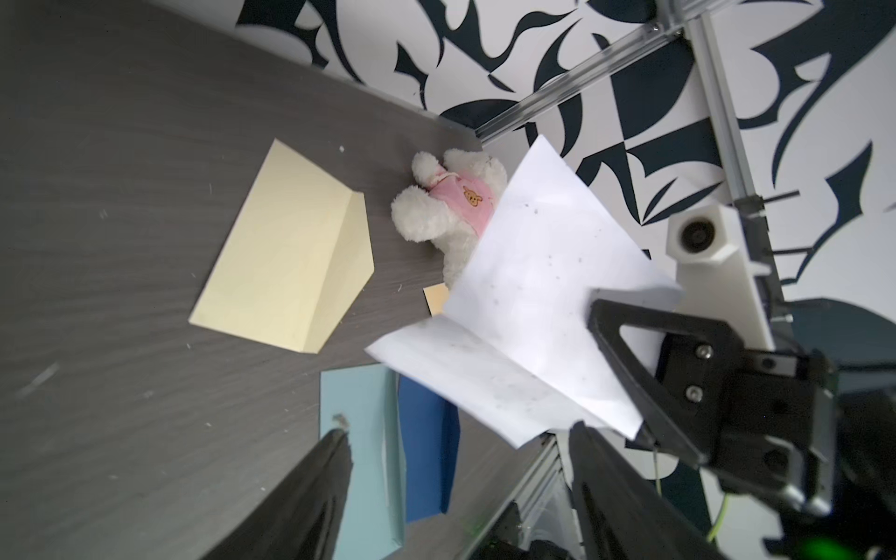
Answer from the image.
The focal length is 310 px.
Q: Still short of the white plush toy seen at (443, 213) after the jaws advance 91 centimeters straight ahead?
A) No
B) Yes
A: A
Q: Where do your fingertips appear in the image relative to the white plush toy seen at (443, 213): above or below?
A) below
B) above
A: A
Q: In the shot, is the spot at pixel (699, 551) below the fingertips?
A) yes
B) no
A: A
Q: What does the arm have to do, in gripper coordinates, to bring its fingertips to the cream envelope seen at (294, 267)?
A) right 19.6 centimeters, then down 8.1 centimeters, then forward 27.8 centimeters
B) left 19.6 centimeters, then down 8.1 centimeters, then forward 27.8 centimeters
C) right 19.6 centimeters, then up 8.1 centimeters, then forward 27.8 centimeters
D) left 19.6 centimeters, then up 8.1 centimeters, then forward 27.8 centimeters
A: B
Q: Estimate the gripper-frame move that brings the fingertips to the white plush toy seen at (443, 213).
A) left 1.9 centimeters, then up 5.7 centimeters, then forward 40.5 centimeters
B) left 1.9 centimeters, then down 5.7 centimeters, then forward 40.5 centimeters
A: B
